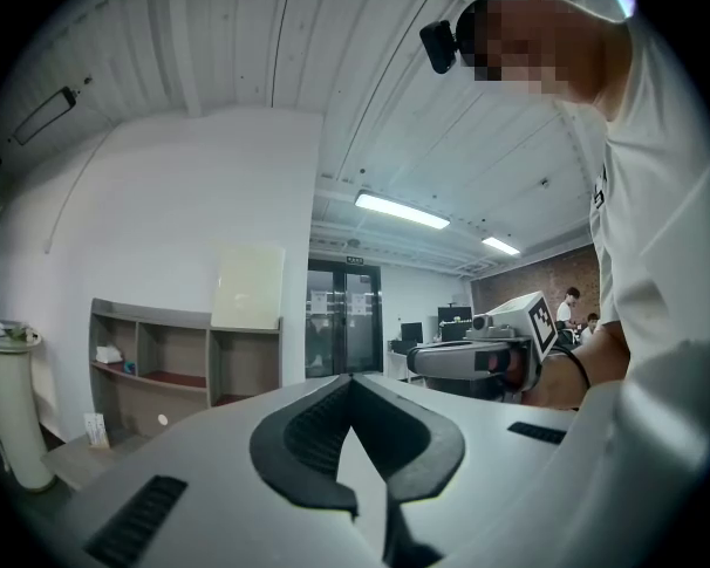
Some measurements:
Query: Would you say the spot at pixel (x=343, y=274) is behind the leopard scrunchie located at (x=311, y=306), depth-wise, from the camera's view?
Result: I don't see any leopard scrunchie in this image.
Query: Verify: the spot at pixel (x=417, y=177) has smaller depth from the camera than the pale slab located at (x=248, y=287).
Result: No.
